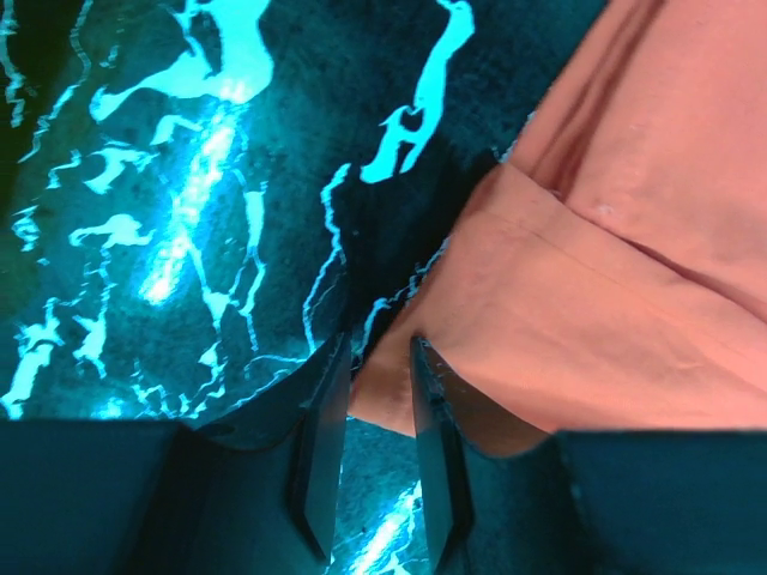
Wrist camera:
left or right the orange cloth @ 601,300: right
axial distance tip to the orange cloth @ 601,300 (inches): 0.6
